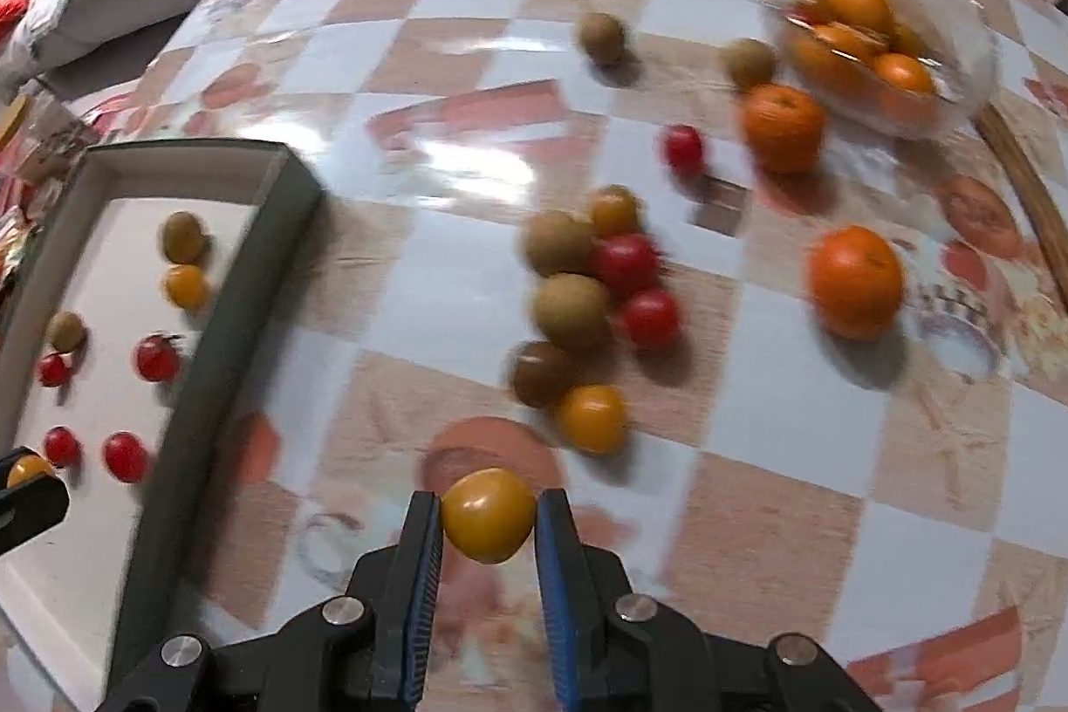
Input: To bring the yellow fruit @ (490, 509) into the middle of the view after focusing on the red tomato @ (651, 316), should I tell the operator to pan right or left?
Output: Left.
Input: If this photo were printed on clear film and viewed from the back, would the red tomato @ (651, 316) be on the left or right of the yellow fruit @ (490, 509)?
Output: Left.
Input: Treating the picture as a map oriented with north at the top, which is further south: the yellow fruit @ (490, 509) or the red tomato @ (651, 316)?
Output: The yellow fruit.
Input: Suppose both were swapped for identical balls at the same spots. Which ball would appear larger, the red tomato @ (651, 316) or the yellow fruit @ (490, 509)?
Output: The yellow fruit.
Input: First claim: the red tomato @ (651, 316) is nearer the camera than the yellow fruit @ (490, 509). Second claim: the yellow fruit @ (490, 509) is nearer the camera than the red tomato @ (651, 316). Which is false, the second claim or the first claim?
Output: The first claim.
